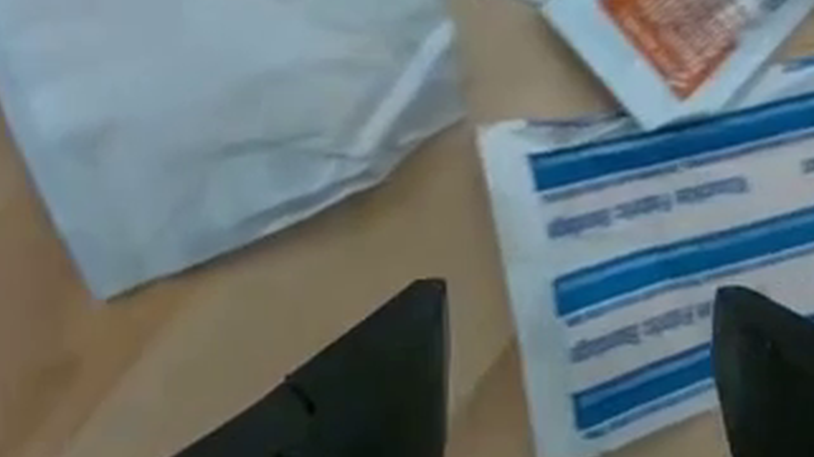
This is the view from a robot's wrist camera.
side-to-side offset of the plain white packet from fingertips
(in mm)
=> 58 millimeters left
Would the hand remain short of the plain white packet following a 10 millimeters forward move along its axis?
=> yes
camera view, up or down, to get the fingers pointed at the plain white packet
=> up
